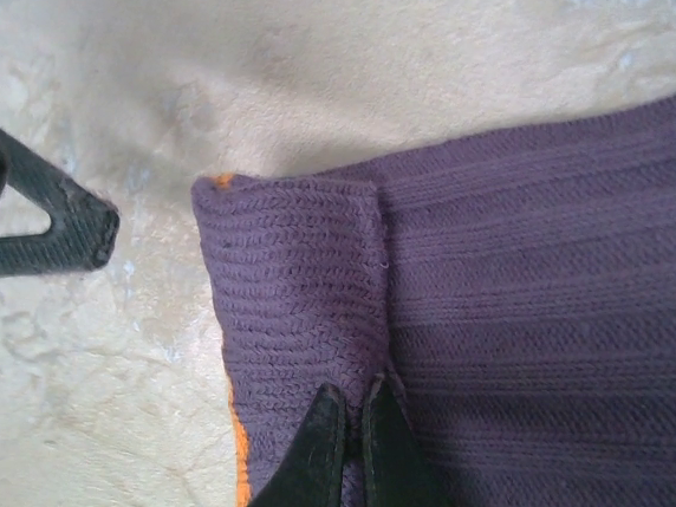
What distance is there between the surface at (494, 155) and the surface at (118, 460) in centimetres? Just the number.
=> 15.3
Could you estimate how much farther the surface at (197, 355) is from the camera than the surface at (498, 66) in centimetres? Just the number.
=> 4.2
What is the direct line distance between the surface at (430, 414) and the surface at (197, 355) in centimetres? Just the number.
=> 8.0
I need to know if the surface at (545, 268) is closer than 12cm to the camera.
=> yes
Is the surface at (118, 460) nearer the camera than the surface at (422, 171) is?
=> no
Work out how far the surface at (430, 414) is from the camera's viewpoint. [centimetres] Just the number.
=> 9.0
